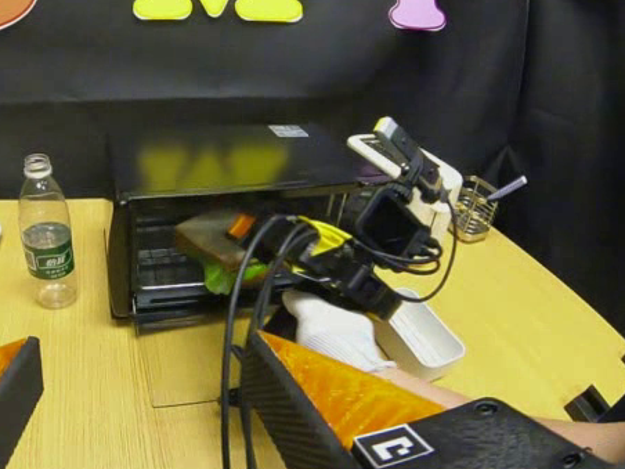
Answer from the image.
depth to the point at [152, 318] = 46.8 centimeters.
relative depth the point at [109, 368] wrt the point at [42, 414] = 7.7 centimeters.
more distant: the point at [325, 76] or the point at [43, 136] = The point at [325, 76].
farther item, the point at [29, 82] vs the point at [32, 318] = The point at [29, 82].
